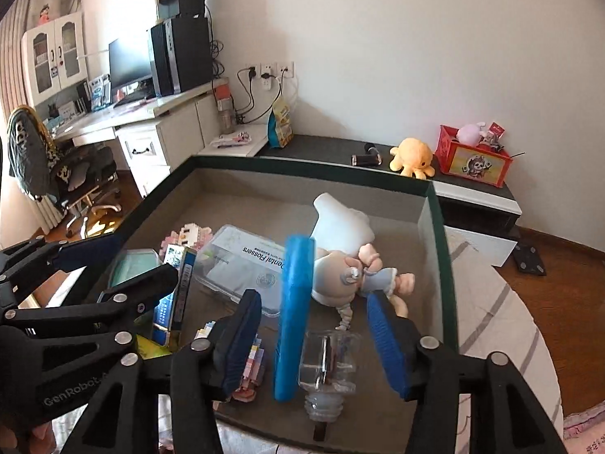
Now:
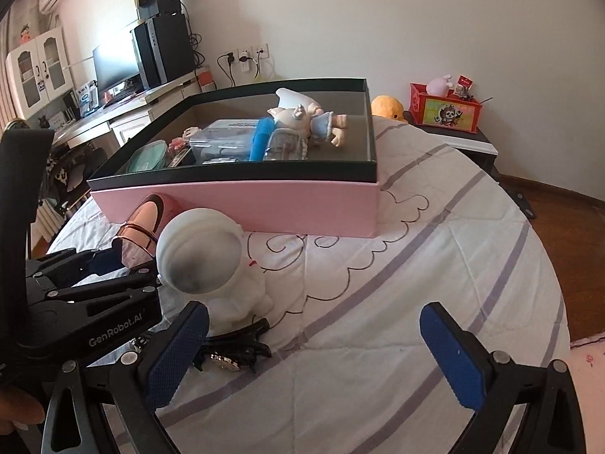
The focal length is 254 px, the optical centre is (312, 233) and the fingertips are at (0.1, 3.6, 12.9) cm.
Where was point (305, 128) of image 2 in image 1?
[355, 289]
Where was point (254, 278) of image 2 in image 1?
out of view
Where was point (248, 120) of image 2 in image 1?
[271, 245]
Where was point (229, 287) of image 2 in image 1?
out of view
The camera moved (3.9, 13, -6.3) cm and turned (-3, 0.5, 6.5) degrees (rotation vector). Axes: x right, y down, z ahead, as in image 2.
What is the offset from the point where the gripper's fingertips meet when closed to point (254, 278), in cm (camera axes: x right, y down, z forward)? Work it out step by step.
Match in image 1: out of view, so can't triangulate
Depth by eye ≈ 13.9 cm
Right of the camera ≈ -3.3 cm
Down from the camera ≈ 2.6 cm
From the fingertips = (right, down, depth) - fingertips = (-3.3, 2.6, 13.9) - (0.1, 3.6, 12.9) = (-3.4, -1.0, 1.0) cm
Is that point where the fingertips would close? maybe
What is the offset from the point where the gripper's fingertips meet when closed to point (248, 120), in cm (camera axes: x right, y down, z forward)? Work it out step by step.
Match in image 1: (271, 245)
Lens distortion: too large to triangulate
Depth by eye ≈ 26.2 cm
Right of the camera ≈ -7.3 cm
Down from the camera ≈ -12.8 cm
From the fingertips = (right, down, depth) - fingertips = (-7.3, -12.8, 26.2) - (0.1, 3.6, 12.9) = (-7.4, -16.4, 13.3) cm
Is that point where the fingertips would close? no
